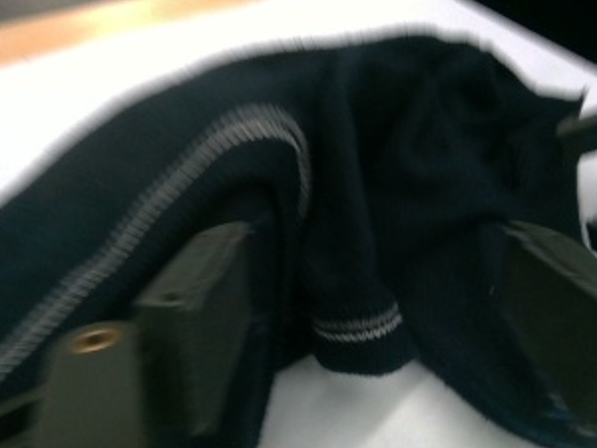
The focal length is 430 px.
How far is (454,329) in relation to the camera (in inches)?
7.39

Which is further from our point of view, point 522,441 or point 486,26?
point 486,26

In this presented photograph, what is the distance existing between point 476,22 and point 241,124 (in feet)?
1.25

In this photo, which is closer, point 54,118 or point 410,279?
point 410,279

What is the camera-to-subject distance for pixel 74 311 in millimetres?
107

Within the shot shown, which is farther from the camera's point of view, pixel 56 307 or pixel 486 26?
pixel 486 26

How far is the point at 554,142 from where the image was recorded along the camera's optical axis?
0.715ft

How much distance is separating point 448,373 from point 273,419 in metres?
0.08

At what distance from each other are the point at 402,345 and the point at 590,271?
0.10 metres

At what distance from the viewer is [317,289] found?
0.505ft

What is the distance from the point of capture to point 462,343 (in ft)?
0.61

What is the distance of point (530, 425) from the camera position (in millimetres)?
170

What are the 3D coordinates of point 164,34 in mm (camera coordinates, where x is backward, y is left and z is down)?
(-355, 107, -151)

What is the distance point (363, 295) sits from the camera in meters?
0.15

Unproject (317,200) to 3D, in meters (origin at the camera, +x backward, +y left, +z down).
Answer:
(-0.156, -0.007, -0.009)

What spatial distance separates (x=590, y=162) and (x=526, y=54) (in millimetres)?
144

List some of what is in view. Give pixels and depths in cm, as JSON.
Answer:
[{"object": "striped cuff", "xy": [359, 333], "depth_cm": 15.3}]

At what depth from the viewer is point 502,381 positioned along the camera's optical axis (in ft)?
0.59
